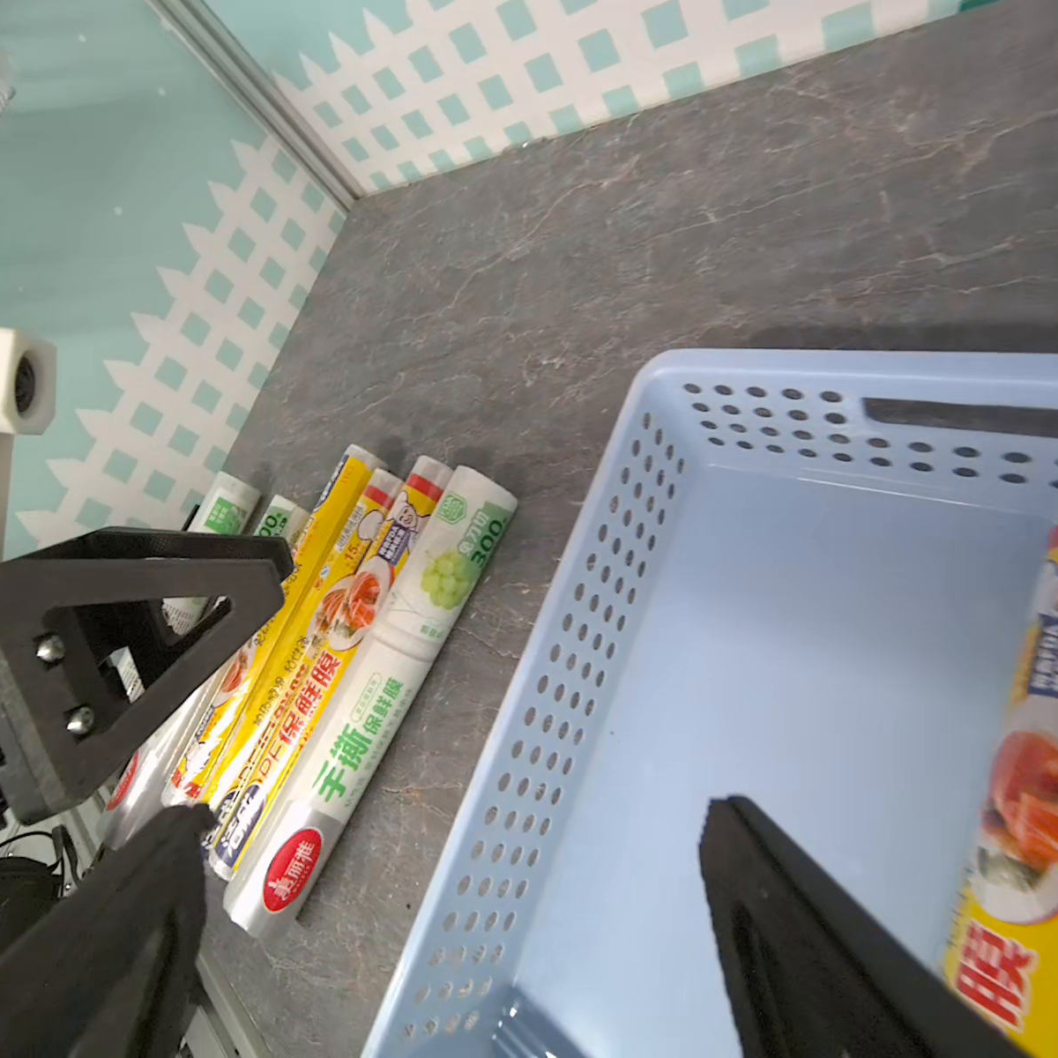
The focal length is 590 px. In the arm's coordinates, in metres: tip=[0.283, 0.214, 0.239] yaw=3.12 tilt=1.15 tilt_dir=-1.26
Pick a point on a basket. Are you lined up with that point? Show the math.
Basket: at (781, 626)
Spot straight below the gripper: (767, 906)
Error right in the image ≈ 0.036 m
Error up in the image ≈ 0.108 m
Image right, in the arm's axes = (cos(yaw), sin(yaw)) = (cos(3.12), sin(3.12)) = (-1.000, 0.022)
Image up, in the arm's axes = (-sin(yaw), cos(yaw)) = (-0.022, -1.000)
Move = error right × image right + error up × image up = 0.036 × (-1.000, 0.022) + 0.108 × (-0.022, -1.000) = (-0.038, -0.107) m
Goal = tip + move = (0.283, 0.214) + (-0.038, -0.107) = (0.245, 0.107) m
Distance to move = √((-0.038)² + (-0.107)²) = 0.114 m
Lined up (within 0.02 m)? 0.114 ≥ 0.02, so no
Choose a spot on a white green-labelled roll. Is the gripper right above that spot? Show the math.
White green-labelled roll: at (287, 853)
Spot straight below the gripper: (767, 906)
Error right in the image ≈ -0.262 m
Error up in the image ≈ 0.026 m
Image right, in the arm's axes = (cos(yaw), sin(yaw)) = (cos(3.12), sin(3.12)) = (-1.000, 0.022)
Image up, in the arm's axes = (-sin(yaw), cos(yaw)) = (-0.022, -1.000)
Move = error right × image right + error up × image up = -0.262 × (-1.000, 0.022) + 0.026 × (-0.022, -1.000) = (0.261, -0.032) m
Goal = tip + move = (0.283, 0.214) + (0.261, -0.032) = (0.544, 0.182) m
Distance to move = √(0.261² + (-0.032)²) = 0.263 m
Lined up (within 0.02 m)? 0.263 ≥ 0.02, so no
